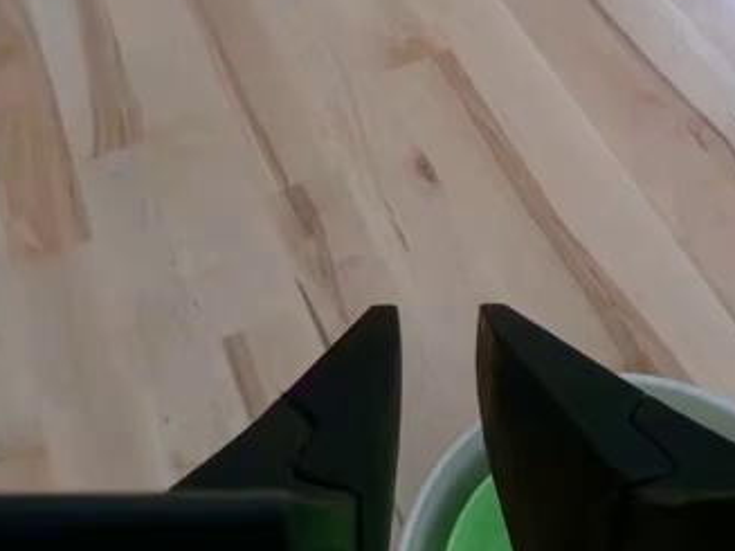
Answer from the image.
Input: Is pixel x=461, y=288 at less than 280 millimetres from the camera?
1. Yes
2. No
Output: 2.
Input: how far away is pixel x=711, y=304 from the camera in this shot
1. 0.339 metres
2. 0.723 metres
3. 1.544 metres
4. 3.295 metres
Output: 1.
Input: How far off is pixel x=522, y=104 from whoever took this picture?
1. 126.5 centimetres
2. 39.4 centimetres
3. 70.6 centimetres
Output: 2.
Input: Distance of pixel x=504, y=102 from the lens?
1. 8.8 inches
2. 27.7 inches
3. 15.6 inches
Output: 3.
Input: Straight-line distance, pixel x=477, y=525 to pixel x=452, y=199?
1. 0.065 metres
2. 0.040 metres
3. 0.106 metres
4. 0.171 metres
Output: 4.
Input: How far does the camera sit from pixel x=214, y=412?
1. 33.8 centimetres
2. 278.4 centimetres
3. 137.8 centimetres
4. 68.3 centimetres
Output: 1.
